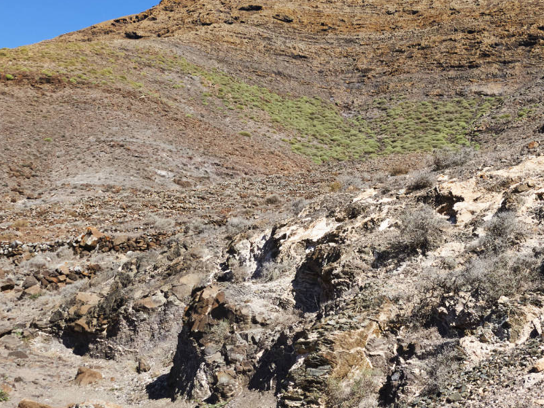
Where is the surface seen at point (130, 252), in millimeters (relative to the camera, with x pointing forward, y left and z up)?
(15306, 3249, -1082)

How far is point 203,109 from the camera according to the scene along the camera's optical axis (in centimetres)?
3413

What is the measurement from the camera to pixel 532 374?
5.04m

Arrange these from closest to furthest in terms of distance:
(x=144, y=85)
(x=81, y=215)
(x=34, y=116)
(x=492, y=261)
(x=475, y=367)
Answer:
(x=475, y=367) → (x=492, y=261) → (x=81, y=215) → (x=34, y=116) → (x=144, y=85)

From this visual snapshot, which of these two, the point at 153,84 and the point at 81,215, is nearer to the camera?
the point at 81,215

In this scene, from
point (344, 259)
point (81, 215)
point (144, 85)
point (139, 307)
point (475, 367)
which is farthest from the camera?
point (144, 85)

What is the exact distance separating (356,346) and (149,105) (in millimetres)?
26750

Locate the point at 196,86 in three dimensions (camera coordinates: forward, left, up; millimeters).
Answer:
(36543, 4252, 6896)

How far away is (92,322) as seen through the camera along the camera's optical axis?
39.2 feet

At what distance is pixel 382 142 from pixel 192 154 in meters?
11.0

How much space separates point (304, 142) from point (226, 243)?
70.0ft

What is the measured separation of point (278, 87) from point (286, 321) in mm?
33087

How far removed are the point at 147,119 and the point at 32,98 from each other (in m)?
5.23

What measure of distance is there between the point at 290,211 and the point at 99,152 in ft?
48.9

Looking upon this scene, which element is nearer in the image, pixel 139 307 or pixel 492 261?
pixel 492 261

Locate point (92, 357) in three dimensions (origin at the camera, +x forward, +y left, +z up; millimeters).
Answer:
(11675, 3058, -2632)

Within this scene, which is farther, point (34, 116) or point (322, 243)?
point (34, 116)

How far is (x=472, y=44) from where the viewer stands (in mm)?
41440

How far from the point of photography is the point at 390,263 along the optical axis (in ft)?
26.6

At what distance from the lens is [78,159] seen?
993 inches

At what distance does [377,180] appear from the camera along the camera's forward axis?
14.2 meters

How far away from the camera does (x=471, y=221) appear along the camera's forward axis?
8116mm

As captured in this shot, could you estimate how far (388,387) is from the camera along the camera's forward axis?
605cm
